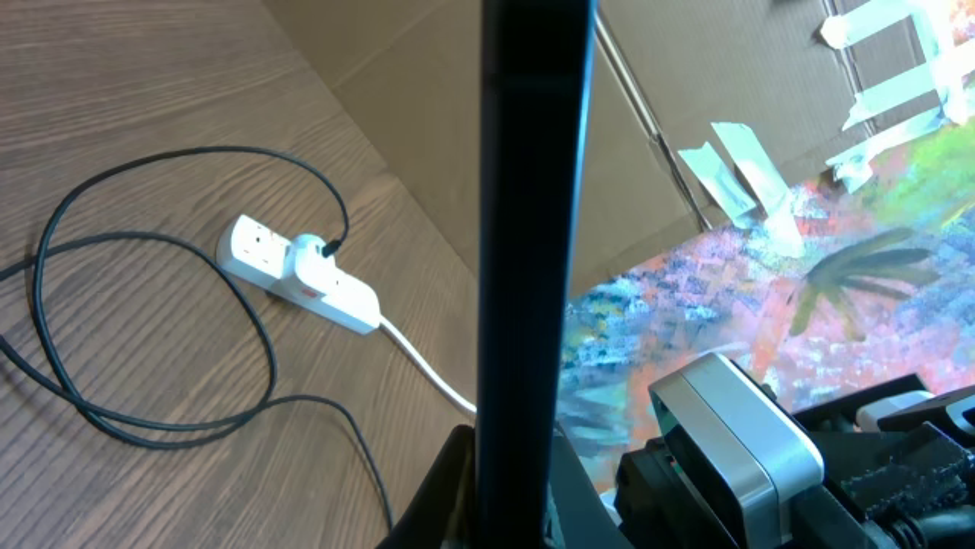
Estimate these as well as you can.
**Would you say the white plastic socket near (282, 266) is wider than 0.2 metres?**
Nope.

